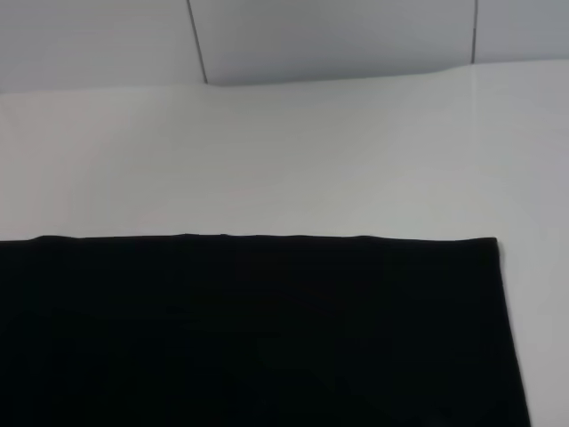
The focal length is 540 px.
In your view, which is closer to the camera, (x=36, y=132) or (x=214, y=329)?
(x=214, y=329)

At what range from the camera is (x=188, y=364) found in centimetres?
38.4

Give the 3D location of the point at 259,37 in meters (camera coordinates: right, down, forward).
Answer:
(-0.046, -0.266, 0.809)

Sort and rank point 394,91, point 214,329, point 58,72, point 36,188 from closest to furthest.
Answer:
point 214,329 < point 36,188 < point 394,91 < point 58,72

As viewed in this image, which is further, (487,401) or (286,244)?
(286,244)

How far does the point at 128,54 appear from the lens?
0.860 m

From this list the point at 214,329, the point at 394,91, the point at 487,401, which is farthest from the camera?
the point at 394,91

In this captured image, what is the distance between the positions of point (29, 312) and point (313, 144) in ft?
1.174

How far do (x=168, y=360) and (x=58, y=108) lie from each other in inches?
24.53

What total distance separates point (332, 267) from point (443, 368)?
131 millimetres

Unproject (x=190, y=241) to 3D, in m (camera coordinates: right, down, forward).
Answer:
(-0.094, 0.025, 0.511)

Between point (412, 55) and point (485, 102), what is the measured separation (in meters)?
0.158

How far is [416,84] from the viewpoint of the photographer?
77.1 centimetres

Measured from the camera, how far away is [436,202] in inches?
20.21

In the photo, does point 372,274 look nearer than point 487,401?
No

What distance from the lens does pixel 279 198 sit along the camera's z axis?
55.8cm

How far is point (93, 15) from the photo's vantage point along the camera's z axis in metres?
0.828

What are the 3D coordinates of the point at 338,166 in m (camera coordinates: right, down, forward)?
(0.054, -0.054, 0.598)

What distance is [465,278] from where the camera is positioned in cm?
42.0

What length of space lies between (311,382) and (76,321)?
206 mm

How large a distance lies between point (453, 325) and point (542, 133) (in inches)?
12.42

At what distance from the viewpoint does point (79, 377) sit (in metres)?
0.389

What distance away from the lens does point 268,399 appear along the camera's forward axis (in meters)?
0.350
